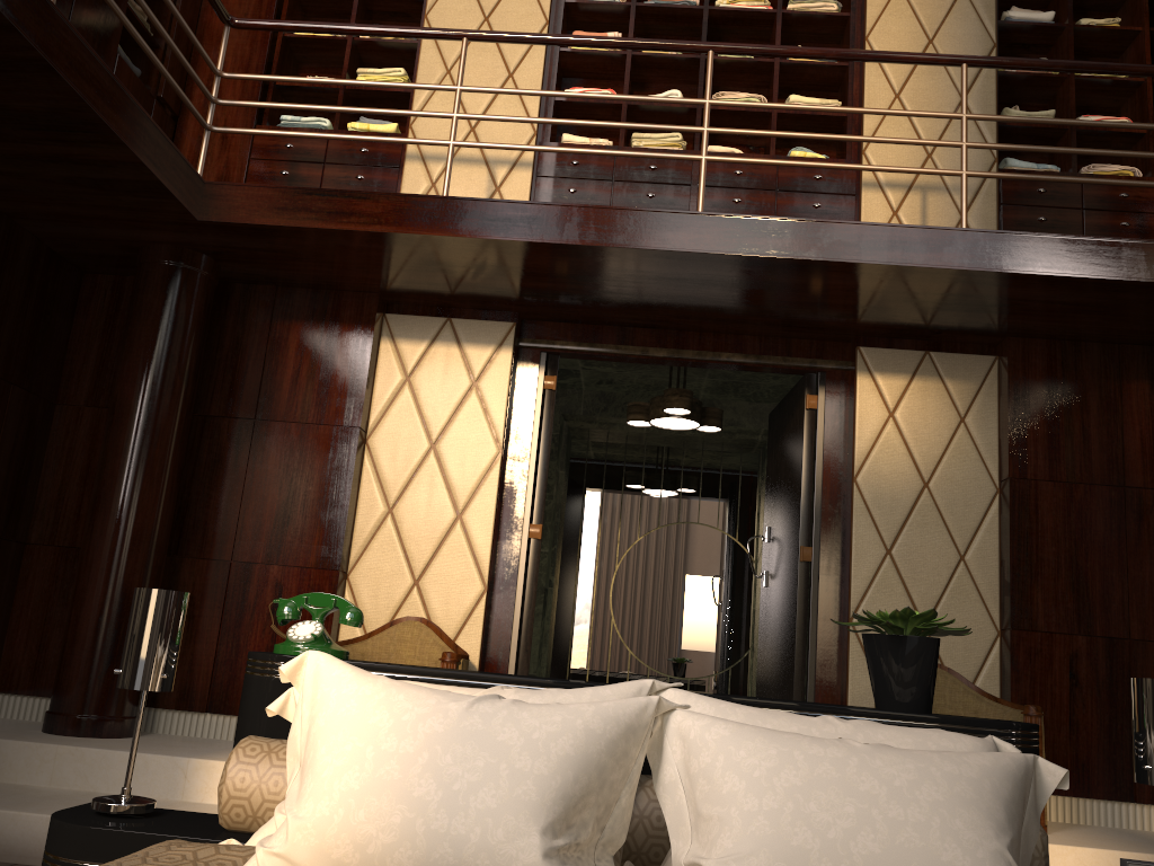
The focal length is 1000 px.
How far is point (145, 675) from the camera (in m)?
1.762
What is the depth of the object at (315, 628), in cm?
207.8
